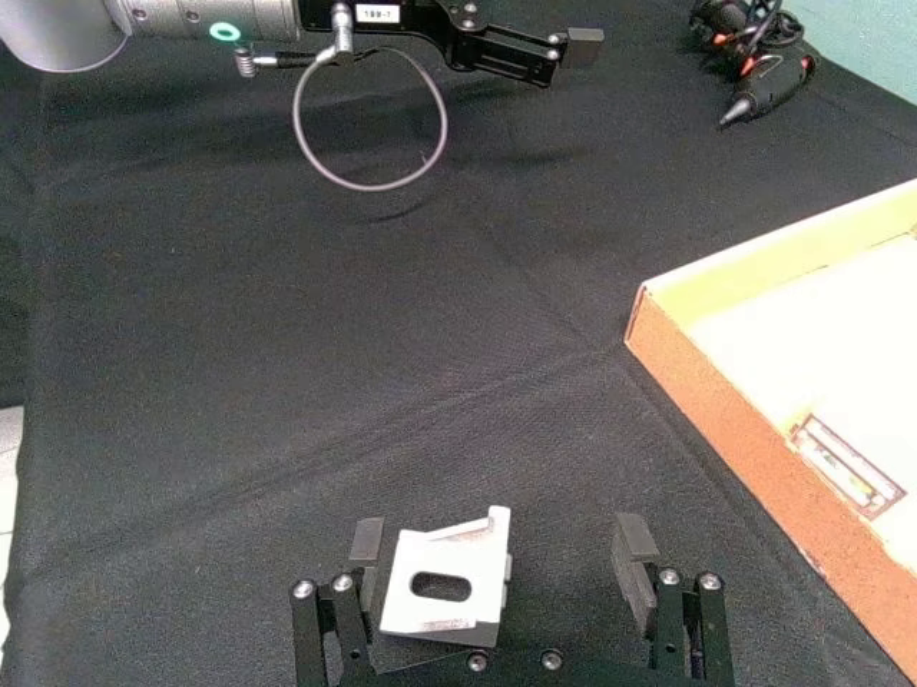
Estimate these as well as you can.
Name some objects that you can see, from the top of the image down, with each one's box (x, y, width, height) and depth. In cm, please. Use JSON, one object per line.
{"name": "black handheld tool", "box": [689, 0, 132, 127], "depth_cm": 41.0}
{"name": "orange cardboard box", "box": [626, 180, 291, 500], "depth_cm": 27.0}
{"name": "silver metal bracket", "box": [380, 507, 132, 140], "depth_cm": 19.3}

